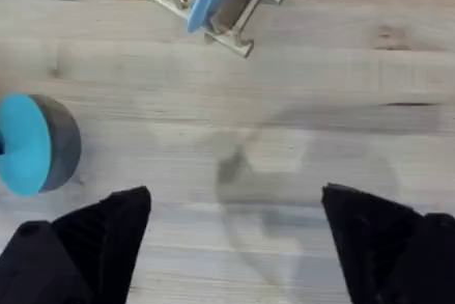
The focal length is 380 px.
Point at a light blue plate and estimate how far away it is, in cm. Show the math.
Pixel: (23, 164)
Edges: (22, 94), (22, 195)
Size in pixels = 195 − 94 = 101 px
Physical size ≈ 11.5 cm
Depth = focal length × physical size ÷ size in pixels = 380 × 11.5 ÷ 101 = 43.3 cm
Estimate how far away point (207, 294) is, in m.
0.452
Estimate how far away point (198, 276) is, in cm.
45.1
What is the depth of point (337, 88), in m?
0.423
